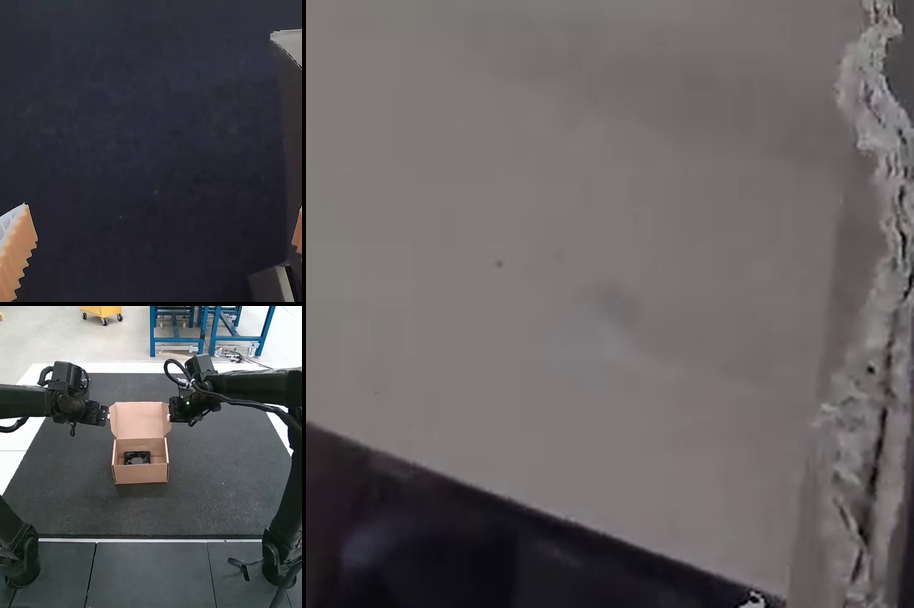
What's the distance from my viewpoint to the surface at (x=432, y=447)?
222 mm
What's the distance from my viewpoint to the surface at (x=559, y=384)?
204 mm
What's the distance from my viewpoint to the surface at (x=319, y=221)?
225 mm
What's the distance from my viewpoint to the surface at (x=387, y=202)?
214 mm
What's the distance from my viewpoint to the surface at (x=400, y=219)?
214 mm
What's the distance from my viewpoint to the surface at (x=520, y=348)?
206 mm
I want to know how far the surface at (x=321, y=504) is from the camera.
322 mm
